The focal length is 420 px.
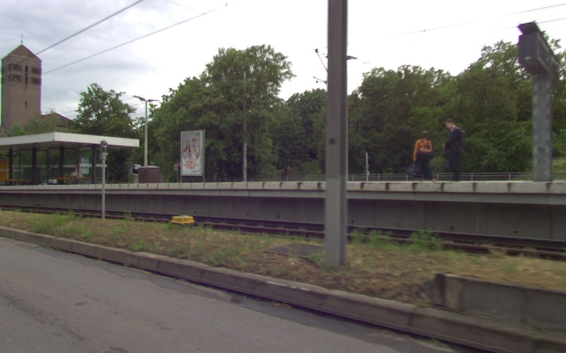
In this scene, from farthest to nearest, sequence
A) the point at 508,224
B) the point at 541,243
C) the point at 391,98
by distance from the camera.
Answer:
the point at 391,98 > the point at 508,224 > the point at 541,243

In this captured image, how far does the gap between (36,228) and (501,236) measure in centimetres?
1024

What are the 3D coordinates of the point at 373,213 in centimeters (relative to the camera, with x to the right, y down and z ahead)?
(220, 89, 1055)

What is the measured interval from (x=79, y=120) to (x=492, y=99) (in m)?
56.2

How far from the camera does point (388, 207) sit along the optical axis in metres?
10.3

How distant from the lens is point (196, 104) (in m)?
39.2

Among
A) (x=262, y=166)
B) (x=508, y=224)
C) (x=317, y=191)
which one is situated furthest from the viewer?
(x=262, y=166)

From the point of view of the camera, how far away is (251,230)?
9.15m

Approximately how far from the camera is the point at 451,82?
257ft

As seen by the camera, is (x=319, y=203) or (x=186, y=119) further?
(x=186, y=119)

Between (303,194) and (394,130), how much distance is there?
142 ft

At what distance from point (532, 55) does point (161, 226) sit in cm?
844

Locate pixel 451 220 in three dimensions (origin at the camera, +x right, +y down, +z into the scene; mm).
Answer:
(3674, 926, 9517)

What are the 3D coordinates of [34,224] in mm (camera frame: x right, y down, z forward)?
(-6342, 1204, 10386)

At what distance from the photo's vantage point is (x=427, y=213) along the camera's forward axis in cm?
982

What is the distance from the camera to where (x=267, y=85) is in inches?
1564

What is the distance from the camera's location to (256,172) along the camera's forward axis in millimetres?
45095

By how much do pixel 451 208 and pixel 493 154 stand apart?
40.4 m

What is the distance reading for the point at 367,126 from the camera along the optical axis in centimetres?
5605

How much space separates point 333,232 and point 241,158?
1333 inches

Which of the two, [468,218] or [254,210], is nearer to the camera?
[468,218]

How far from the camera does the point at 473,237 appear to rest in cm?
797
